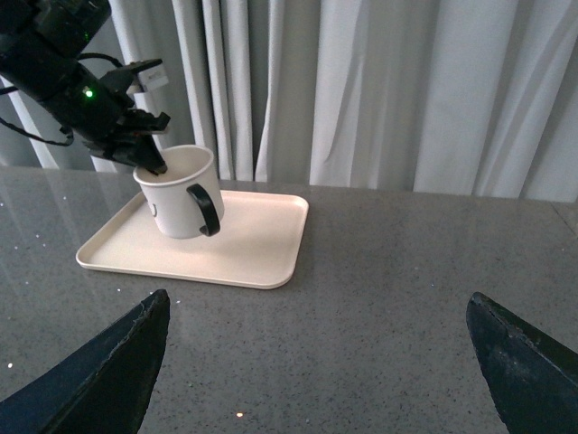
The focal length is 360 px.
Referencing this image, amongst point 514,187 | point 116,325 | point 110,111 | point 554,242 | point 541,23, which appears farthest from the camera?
point 514,187

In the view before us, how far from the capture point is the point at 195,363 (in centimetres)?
36.1

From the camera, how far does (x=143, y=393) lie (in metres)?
0.085

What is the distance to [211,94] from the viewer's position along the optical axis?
0.632m

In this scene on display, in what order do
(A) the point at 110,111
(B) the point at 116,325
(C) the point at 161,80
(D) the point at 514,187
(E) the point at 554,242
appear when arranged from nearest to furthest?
(B) the point at 116,325, (A) the point at 110,111, (C) the point at 161,80, (E) the point at 554,242, (D) the point at 514,187

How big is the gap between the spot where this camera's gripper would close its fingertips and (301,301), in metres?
0.340

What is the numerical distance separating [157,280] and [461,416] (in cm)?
36.8

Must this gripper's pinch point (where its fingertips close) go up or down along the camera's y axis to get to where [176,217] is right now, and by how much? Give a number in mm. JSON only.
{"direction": "up", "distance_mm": 27}

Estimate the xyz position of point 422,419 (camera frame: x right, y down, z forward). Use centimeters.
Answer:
(11.5, 17.2, 30.9)

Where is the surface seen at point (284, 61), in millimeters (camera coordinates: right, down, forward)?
(-8, -253, 566)

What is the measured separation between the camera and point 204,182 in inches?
16.64

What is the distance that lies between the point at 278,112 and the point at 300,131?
55 millimetres

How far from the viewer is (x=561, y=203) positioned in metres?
0.619

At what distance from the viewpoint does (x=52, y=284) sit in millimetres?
461

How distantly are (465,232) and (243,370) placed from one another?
0.392 m

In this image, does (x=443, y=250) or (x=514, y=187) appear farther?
(x=514, y=187)

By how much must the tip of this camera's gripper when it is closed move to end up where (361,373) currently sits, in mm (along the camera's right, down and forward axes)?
(63, 126, 248)

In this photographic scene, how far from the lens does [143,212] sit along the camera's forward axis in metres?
0.611

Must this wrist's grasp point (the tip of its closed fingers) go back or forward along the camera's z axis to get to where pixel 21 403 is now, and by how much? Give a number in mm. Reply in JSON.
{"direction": "back", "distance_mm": 40}

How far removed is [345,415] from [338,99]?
1.438ft

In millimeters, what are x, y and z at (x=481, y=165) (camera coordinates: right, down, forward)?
(322, -94, 599)

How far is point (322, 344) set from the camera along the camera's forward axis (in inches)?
14.87

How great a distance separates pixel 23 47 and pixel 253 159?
1.401 feet

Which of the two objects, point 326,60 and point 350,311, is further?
point 326,60

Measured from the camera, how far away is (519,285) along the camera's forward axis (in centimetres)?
44.9

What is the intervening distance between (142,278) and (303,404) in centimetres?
26.8

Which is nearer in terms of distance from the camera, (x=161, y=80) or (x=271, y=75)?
(x=161, y=80)
